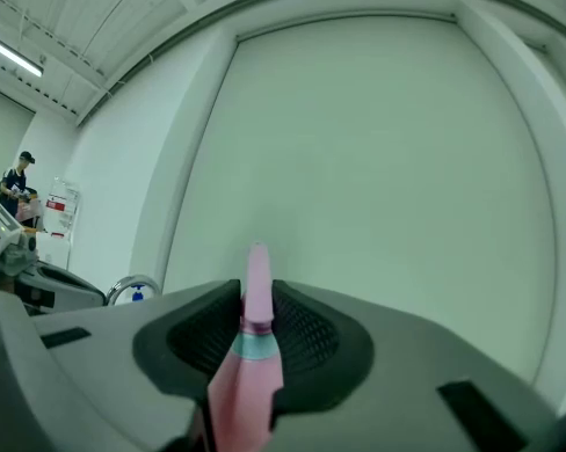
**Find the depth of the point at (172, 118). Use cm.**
55.4

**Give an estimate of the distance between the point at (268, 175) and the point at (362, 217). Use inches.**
12.4

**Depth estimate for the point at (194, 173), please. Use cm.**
66.1

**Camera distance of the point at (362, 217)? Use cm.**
46.2

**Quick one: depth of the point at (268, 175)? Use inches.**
22.1

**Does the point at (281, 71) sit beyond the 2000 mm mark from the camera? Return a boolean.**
False

